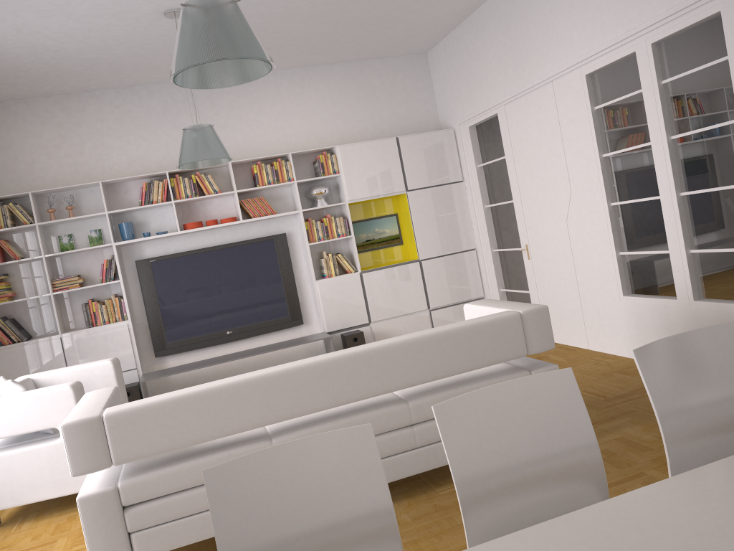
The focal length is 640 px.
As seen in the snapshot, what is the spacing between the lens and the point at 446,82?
24.9ft

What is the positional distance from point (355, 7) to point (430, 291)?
3.28m

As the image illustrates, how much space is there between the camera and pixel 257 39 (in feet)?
8.94

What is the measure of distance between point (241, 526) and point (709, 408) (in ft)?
4.95

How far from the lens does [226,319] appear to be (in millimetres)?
7090

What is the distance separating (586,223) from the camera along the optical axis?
5543 mm

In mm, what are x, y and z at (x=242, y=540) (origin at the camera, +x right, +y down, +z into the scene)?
(-322, 719, 1643)

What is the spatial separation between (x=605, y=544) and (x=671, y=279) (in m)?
3.90

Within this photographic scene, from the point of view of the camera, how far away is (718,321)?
436 centimetres

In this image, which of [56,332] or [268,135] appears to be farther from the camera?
[268,135]

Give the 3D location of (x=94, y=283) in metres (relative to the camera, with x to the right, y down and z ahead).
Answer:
(-2.91, 0.22, 6.79)

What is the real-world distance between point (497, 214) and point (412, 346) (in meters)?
4.51

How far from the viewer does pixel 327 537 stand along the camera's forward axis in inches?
67.1

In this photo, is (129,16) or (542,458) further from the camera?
(129,16)

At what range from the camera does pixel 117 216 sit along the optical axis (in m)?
6.85

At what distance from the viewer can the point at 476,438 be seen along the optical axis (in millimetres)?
1860

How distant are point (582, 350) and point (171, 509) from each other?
13.4 ft

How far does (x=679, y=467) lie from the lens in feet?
6.54

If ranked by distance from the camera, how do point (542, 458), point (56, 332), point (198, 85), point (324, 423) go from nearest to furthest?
1. point (542, 458)
2. point (198, 85)
3. point (324, 423)
4. point (56, 332)

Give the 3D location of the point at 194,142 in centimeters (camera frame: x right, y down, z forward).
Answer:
(-137, -95, 506)

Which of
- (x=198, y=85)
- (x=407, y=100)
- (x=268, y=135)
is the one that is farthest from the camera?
(x=407, y=100)

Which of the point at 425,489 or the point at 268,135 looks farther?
the point at 268,135

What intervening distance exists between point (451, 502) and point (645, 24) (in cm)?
346
